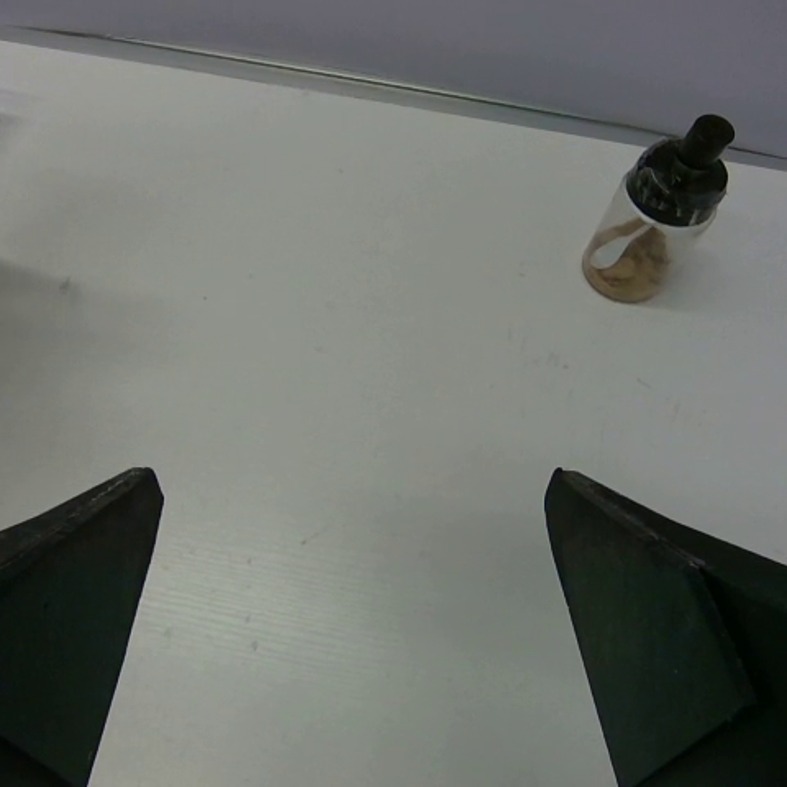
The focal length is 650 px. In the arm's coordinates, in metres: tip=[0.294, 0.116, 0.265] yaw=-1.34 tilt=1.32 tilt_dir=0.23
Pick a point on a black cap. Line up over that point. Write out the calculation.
Black cap: at (676, 184)
Going straight down, the gripper lands at: (349, 627)
Offset right in the image ~ 0.204 m
Offset up in the image ~ 0.252 m
Image right, in the arm's axes = (cos(yaw), sin(yaw)) = (cos(-1.34), sin(-1.34)) = (0.229, -0.973)
Image up, in the arm's axes = (-sin(yaw), cos(yaw)) = (0.973, 0.229)
Move = offset right * image right + offset up * image up = 0.204 * (0.229, -0.973) + 0.252 * (0.973, 0.229) = (0.292, -0.141) m
Goal = tip + move = (0.294, 0.116) + (0.292, -0.141) = (0.586, -0.025) m
Distance to move = sqrt(0.292**2 + (-0.141)**2) = 0.324 m
Lined up to begin with (within 0.02 m)? 0.324 >= 0.02, so no
